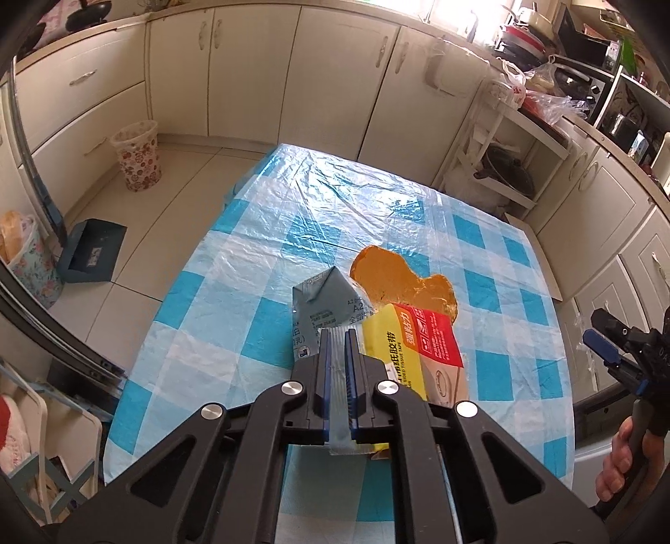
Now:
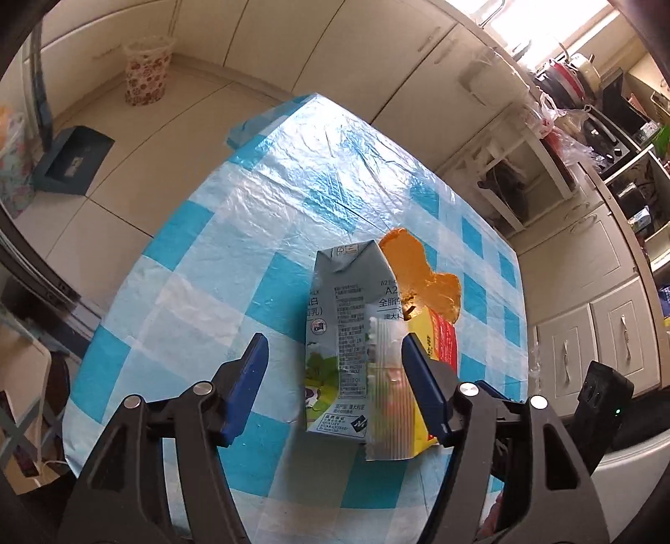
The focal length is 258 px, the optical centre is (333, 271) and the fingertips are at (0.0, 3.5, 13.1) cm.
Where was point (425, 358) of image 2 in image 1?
[355, 356]
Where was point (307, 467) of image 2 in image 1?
[316, 483]
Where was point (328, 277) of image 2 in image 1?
[303, 308]
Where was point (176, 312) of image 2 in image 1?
[184, 361]
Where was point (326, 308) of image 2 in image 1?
[307, 335]
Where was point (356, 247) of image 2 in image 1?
[321, 276]
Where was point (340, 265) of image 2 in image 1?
[310, 295]
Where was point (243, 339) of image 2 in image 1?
[241, 375]
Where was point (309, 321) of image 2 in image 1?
[295, 350]
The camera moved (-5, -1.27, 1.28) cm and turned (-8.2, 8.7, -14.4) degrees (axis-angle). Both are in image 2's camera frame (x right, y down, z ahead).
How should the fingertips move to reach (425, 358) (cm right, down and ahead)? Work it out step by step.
Match in image 1: (355, 356)
Lens distortion: small
With the camera's turn undone = (355, 356) rotated by (8.2, -8.7, 14.4) degrees = (299, 315)
Parallax in x = 299 − 425 = -126 px
Pixels from centre = 299 − 333 = -34 px
Depth = (focal length × move right − pixels from centre × move ahead) ÷ parallax = (258 × (-5) − (-34) × 1.28) ÷ (-126) = (-1290 − (-43.52)) ÷ (-126) = -1246.48 ÷ (-126) = 9.9 cm
Right of the camera ≈ 3.9 cm
Down from the camera ≈ 3.7 cm
Offset = (right, down, depth) − fingertips = (3.9, 3.7, 9.9) − (0.0, 3.5, 13.1) = (3.9, 0.2, -3.2) cm
Between the fingers? maybe
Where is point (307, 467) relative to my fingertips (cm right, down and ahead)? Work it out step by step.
Match in image 1: (316, 483)
Lens distortion: too large to triangulate
Depth by eye ≈ 13.2 cm
Right of the camera ≈ -1.7 cm
Down from the camera ≈ 12.8 cm
Offset = (right, down, depth) − fingertips = (-1.7, 12.8, 13.2) − (0.0, 3.5, 13.1) = (-1.7, 9.3, 0.1) cm
Between the fingers? no
